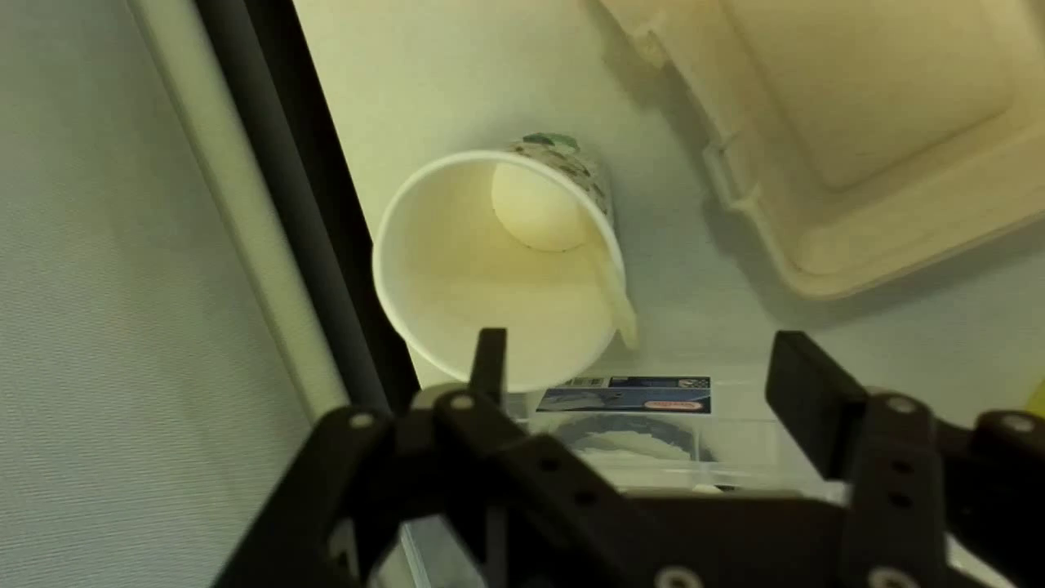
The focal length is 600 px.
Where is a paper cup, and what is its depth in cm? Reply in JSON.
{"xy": [480, 256], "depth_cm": 27.9}
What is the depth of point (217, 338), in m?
0.34
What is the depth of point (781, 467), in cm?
34.4
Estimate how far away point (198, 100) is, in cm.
33.6
